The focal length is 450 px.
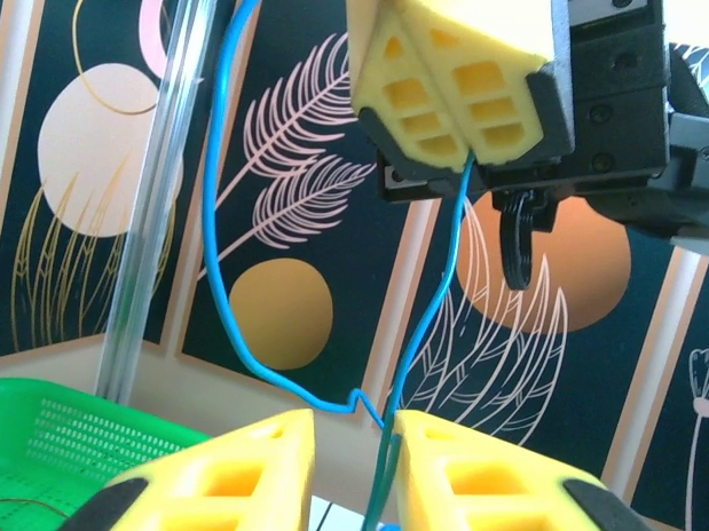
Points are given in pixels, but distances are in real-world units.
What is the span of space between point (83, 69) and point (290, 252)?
36.5 centimetres

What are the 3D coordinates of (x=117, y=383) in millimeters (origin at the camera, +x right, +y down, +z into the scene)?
(-405, 203, 763)

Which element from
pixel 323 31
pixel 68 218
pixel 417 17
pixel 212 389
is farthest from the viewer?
pixel 212 389

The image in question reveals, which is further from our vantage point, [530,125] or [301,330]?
[301,330]

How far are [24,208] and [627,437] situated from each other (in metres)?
0.830

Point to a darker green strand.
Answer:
[384, 492]

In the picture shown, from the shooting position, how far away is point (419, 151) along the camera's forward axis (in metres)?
0.134

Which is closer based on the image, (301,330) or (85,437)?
(85,437)

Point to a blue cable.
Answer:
(210, 258)

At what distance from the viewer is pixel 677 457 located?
598 millimetres

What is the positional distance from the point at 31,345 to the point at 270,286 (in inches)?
13.24

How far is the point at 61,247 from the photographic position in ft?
2.002

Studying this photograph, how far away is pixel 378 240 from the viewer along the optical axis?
679mm

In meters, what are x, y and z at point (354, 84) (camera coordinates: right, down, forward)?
(0.000, -0.045, 0.113)

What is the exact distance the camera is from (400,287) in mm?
674

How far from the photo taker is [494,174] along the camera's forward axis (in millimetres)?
151

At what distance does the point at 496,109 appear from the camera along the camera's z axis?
0.365ft

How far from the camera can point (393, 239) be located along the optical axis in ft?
2.210

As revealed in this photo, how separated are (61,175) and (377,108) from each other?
23.84 inches
